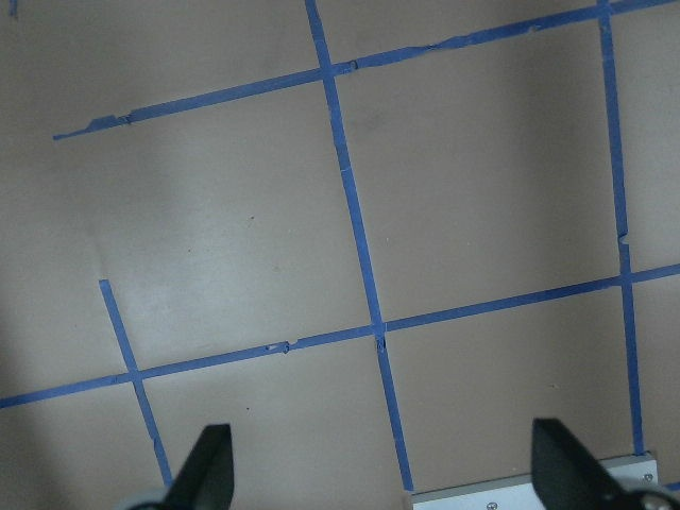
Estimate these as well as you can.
More than 200 mm between the camera and pixel column 544, row 65? Reply YES or NO.
Answer: YES.
Measure how far pixel column 575, row 98 and pixel column 591, row 386 are from each other. Use millimeters.
Answer: 282 mm.
Identify whichever of pixel column 632, row 52 and pixel column 591, row 386 lies farther from the camera.
Answer: Pixel column 591, row 386.
What's the range from the camera to pixel column 183, row 237, in millimeters?
Answer: 460 mm.
Find the distance between pixel column 250, row 301 and the camera. Use millimeters.
Answer: 474 mm.
How far does pixel column 632, row 52 sit from pixel column 183, row 237, in millimeters?
Answer: 432 mm.
Tell me how far into the scene pixel column 158, row 358 sits, measured from the camera. Use millimeters.
Answer: 487 mm.
What's the straight distance from pixel column 158, row 358 over to pixel column 544, row 65, in millimeters?
Answer: 451 mm.
